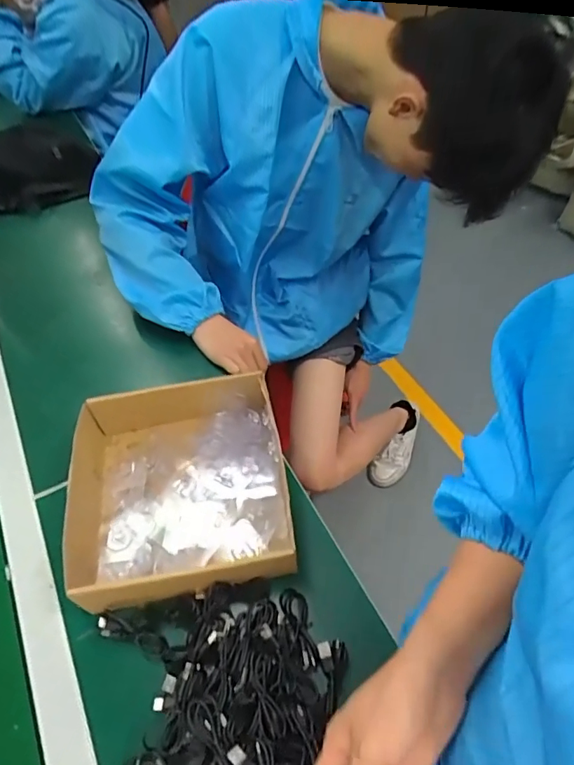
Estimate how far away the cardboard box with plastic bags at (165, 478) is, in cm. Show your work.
Edges: (63, 528), (289, 490)
Physical size ≈ 27.2 cm
Size in the image = √((289 - 63)² + (528 - 490)²) = 229 px
Focal length ≈ 490 px
Distance from the camera = focal length · physical size / size in the image = 490 · 27.2 / 229 = 58.2 cm
